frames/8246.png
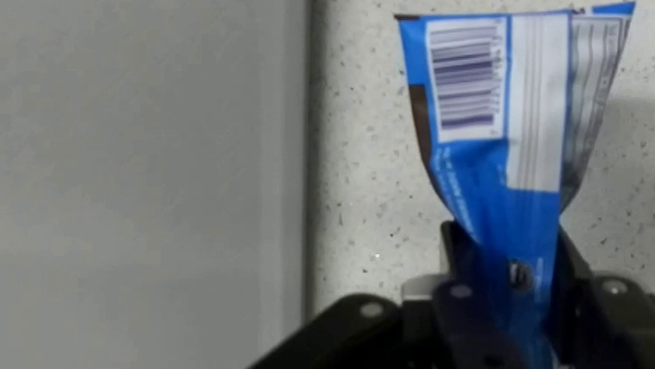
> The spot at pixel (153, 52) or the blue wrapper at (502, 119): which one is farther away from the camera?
Comparing how far the spot at pixel (153, 52) and the blue wrapper at (502, 119) are from the camera, the farther is the spot at pixel (153, 52).
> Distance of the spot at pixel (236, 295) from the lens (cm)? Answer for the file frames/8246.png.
The camera is separated from the spot at pixel (236, 295) by 29 cm.
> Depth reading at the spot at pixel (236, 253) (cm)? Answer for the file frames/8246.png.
By my estimate, the spot at pixel (236, 253) is 28 cm from the camera.
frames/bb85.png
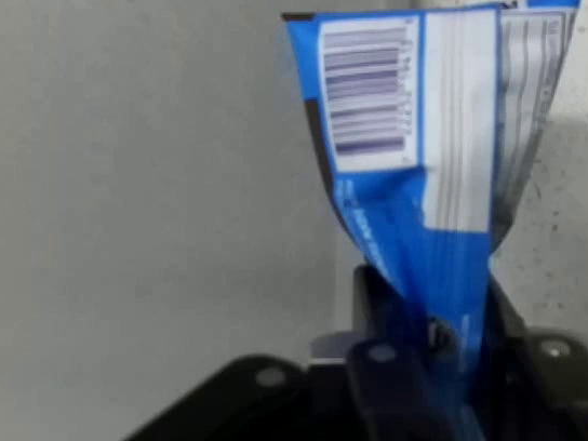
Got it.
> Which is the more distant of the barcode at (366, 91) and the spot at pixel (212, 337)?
Of the barcode at (366, 91) and the spot at pixel (212, 337), the camera is farther from the spot at pixel (212, 337).
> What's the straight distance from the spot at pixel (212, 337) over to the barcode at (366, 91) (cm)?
Between the spot at pixel (212, 337) and the barcode at (366, 91), the distance is 16 cm.
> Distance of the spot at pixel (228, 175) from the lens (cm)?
The z-distance from the camera to the spot at pixel (228, 175) is 27 cm.
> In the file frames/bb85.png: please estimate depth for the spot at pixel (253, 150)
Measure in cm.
From where the picture was taken, the spot at pixel (253, 150) is about 27 cm away.
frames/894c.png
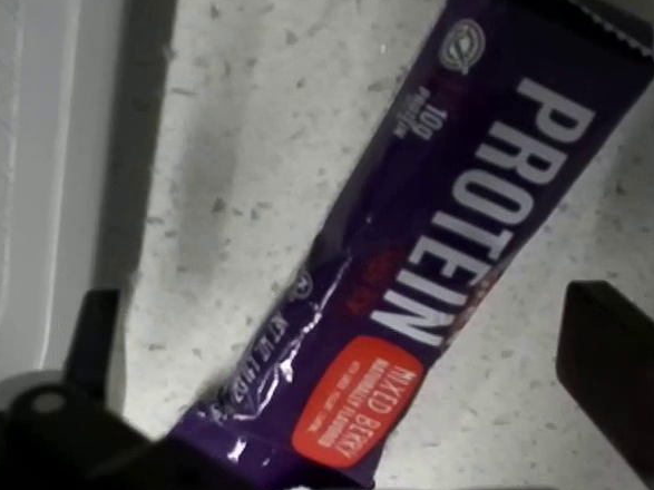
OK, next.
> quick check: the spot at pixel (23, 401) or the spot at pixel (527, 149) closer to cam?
The nearer to the camera, of the spot at pixel (23, 401) and the spot at pixel (527, 149), is the spot at pixel (23, 401).
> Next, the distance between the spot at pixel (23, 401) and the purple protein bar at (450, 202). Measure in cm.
The straight-line distance between the spot at pixel (23, 401) and the purple protein bar at (450, 202) is 9 cm.
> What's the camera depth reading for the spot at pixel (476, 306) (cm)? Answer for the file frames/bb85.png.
From the lens, the spot at pixel (476, 306) is about 14 cm away.
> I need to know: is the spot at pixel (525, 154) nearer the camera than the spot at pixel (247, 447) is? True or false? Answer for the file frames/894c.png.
True
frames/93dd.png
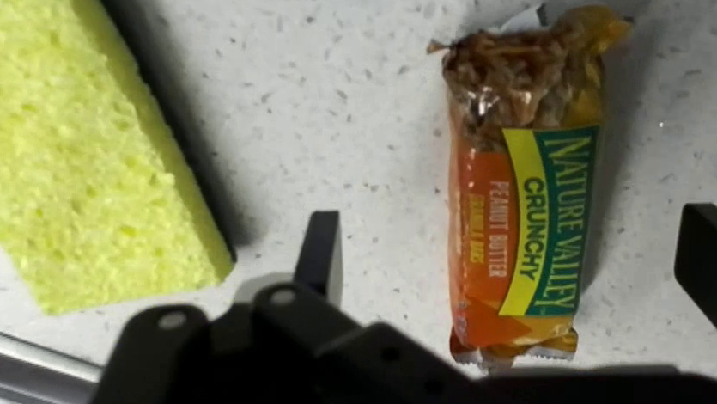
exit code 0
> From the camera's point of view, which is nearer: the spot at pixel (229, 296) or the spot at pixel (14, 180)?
The spot at pixel (229, 296) and the spot at pixel (14, 180) differ in depth, and the closer of them is the spot at pixel (14, 180).
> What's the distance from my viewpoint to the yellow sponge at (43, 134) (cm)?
In camera coordinates, the yellow sponge at (43, 134) has a depth of 19 cm.
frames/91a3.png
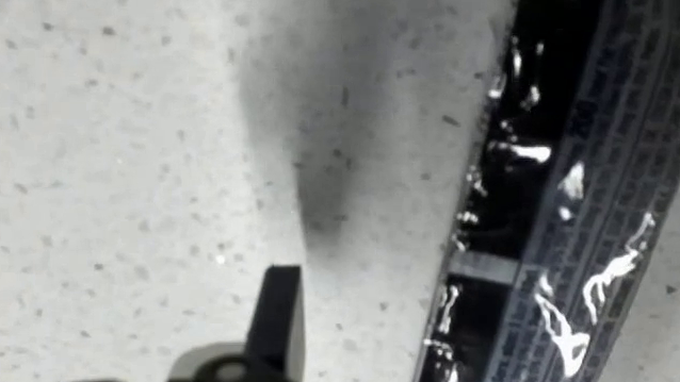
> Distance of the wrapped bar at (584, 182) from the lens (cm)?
The depth of the wrapped bar at (584, 182) is 14 cm.
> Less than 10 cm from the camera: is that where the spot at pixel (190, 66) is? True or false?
False
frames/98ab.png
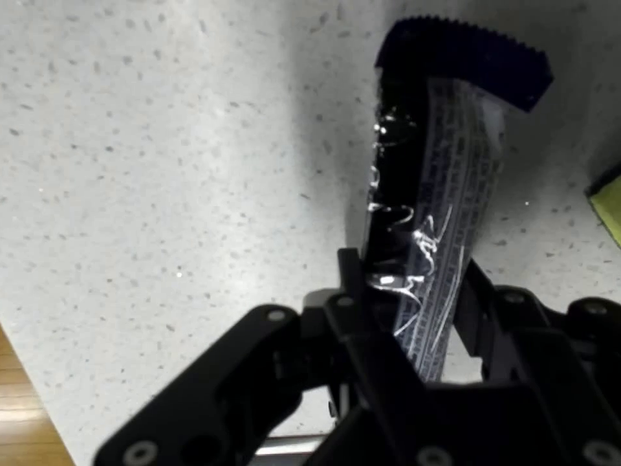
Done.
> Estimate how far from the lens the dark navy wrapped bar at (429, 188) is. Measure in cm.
The dark navy wrapped bar at (429, 188) lies at roughly 14 cm from the camera.
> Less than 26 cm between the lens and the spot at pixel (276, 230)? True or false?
True
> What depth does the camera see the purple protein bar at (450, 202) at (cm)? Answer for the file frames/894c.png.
The camera sees the purple protein bar at (450, 202) at a depth of 16 cm.
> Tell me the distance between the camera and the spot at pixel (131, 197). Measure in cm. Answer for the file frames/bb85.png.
By my estimate, the spot at pixel (131, 197) is 27 cm from the camera.
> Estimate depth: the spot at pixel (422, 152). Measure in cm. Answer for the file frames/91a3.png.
The distance from the camera to the spot at pixel (422, 152) comes out to 16 cm.
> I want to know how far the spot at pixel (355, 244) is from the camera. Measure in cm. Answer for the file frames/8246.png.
The depth of the spot at pixel (355, 244) is 28 cm.
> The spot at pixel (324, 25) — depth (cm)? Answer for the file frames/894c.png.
The distance from the camera to the spot at pixel (324, 25) is 16 cm.
